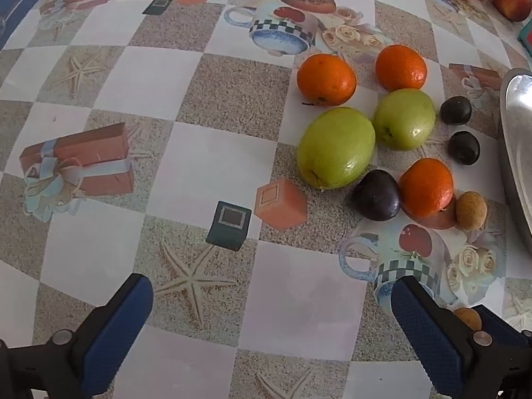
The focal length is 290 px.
Q1. how wide would u say the green fruit at [336, 148] is
A rough figure will do. Tell me briefly.
A1. Roughly 4cm.

Q2. How far is the green fruit at [336, 148] from me, looking through this camera? A rough figure will do. Tell me briefly.
A2. 14cm or so.

